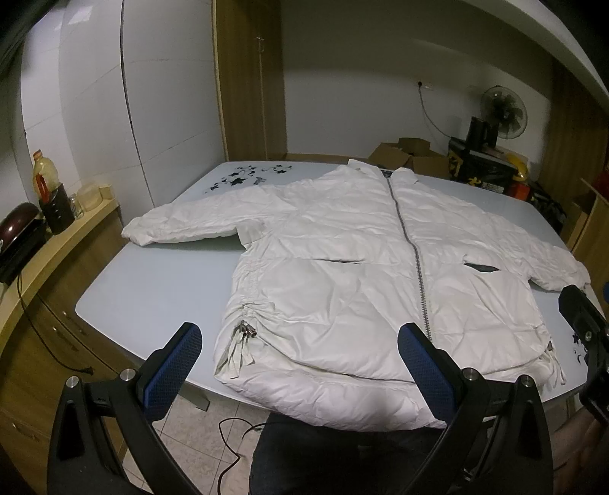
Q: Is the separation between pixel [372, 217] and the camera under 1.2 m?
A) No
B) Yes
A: B
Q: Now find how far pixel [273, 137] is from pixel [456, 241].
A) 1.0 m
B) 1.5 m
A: B
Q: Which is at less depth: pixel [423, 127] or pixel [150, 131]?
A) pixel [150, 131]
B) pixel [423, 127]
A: A
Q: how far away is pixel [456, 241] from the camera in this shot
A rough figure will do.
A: 0.4 m
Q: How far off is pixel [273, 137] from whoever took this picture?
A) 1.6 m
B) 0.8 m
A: A
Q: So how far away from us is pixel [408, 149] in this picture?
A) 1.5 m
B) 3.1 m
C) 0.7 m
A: A
